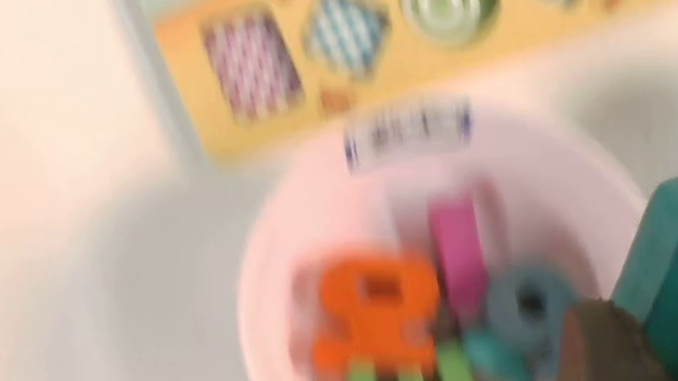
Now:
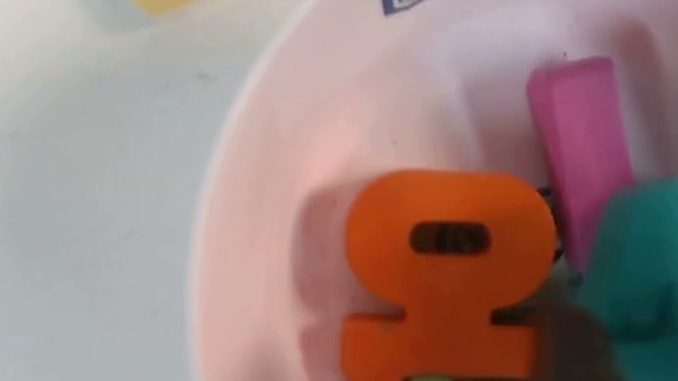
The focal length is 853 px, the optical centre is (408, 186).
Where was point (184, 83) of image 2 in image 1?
[233, 201]
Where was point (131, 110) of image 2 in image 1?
[201, 215]
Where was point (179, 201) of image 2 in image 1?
[224, 270]
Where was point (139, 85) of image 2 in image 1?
[207, 201]
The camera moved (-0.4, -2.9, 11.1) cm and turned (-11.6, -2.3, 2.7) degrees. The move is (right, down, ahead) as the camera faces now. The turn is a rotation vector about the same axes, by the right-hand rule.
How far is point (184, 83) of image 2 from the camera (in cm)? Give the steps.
Match in image 1: (233, 201)
Lens distortion: small
With the camera's turn undone = (233, 201) rotated by (11.6, 2.3, -2.7) degrees = (263, 35)
Parallax in x = 263 - 184 = 79 px
Pixels from centre = 263 - 408 = -145 px
Depth = (focal length * move right - pixels from centre * move ahead) / parallax = (853 * (-0.4) - (-145) * 11.1) / 79 = (-341.2 - (-1609.5)) / 79 = 1268.3 / 79 = 16.1 cm
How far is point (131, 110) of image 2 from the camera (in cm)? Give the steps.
Match in image 1: (201, 215)
Lens distortion: small
With the camera's turn undone = (201, 215) rotated by (11.6, 2.3, -2.7) degrees = (232, 51)
Parallax in x = 232 - 131 = 101 px
Pixels from centre = 232 - 408 = -176 px
Depth = (focal length * move right - pixels from centre * move ahead) / parallax = (853 * (-0.4) - (-176) * 11.1) / 101 = (-341.2 - (-1953.6)) / 101 = 1612.4 / 101 = 16.0 cm
